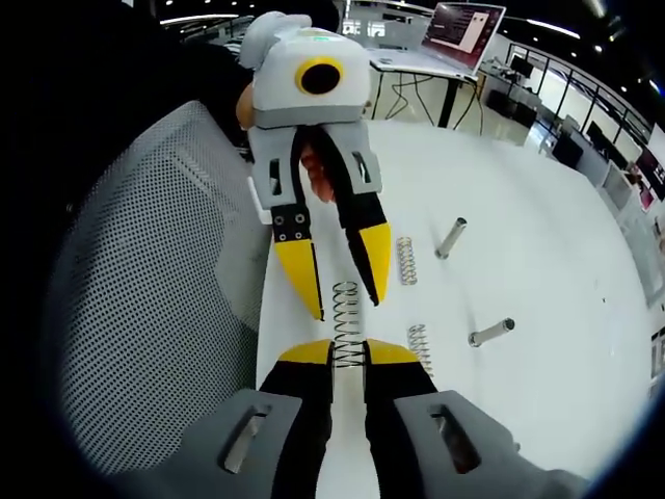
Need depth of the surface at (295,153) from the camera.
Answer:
Around 137 millimetres.
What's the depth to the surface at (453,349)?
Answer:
Around 174 millimetres.
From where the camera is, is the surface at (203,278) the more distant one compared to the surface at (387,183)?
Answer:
No.
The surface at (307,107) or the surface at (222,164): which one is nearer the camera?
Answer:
The surface at (307,107).
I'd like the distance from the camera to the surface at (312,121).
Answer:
Around 129 millimetres.
